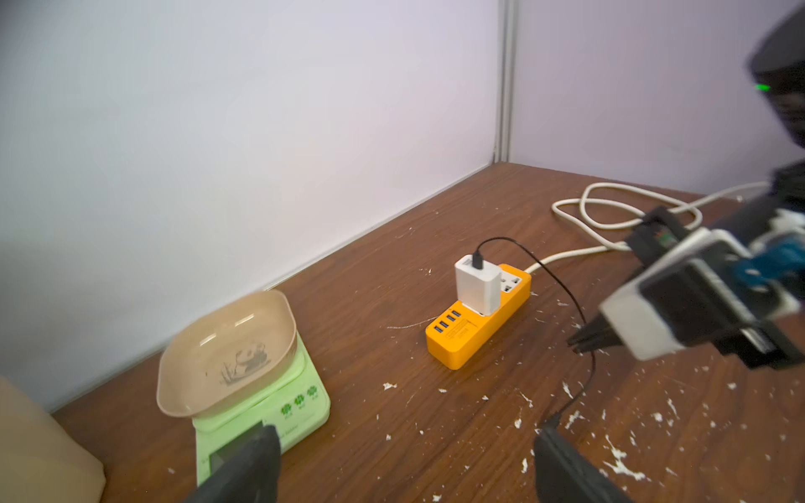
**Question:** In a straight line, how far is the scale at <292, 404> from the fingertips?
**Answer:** 0.249 m

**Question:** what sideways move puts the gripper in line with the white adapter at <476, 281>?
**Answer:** right by 0.082 m

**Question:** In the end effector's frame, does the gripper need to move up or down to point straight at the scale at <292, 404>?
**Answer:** down

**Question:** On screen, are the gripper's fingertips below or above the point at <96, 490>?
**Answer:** above

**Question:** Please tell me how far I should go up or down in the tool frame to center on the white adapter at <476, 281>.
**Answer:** down by 0.063 m

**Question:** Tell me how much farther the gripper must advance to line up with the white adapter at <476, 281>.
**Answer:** 0.216 m

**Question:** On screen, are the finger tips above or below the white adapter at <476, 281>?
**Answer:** below

